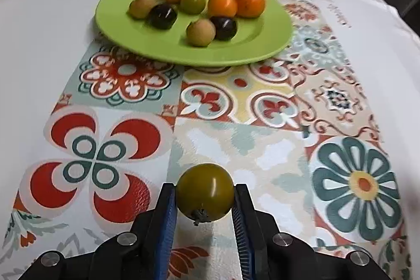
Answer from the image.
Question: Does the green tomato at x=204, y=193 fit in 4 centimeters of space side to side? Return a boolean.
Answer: true

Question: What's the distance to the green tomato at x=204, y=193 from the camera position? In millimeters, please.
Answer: It's roughly 109 millimeters from the lens.

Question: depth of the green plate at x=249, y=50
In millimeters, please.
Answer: Around 220 millimeters.

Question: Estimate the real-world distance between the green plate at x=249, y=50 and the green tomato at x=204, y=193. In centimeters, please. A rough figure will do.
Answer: roughly 15 centimeters

